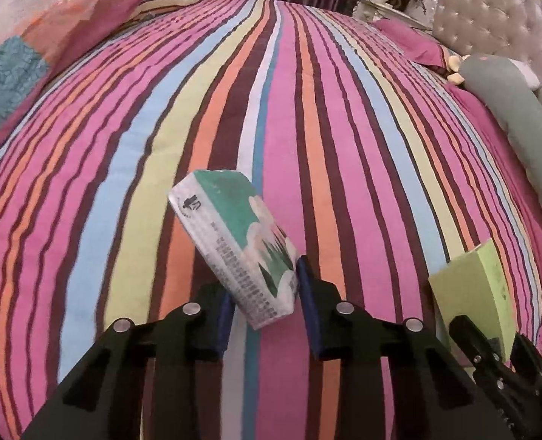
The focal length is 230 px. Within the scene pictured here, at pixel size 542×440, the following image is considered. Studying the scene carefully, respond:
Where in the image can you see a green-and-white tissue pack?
[237, 244]

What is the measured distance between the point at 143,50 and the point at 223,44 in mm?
146

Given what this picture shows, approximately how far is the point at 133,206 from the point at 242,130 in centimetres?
11.4

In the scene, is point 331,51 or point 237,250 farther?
point 331,51

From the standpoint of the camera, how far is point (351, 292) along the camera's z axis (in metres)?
0.141

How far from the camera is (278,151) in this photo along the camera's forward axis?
19.1 centimetres

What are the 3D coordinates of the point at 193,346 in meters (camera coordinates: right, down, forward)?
(-0.023, 0.039, 0.061)

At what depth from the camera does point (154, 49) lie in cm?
27.9

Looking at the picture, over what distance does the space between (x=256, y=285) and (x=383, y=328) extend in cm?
5.0

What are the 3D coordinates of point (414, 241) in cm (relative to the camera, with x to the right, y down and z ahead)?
(12.0, 1.9, 16.8)

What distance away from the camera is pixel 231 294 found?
0.091 m

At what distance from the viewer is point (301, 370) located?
114mm

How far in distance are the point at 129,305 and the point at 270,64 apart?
12.87 inches

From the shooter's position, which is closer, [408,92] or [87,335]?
[87,335]

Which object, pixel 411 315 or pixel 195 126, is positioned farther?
pixel 195 126

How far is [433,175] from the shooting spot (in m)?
0.217

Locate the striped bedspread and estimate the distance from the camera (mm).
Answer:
[116, 191], 151 mm

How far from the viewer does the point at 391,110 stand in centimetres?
26.7

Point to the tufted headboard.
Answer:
[501,21]

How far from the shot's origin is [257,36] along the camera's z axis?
0.347 meters
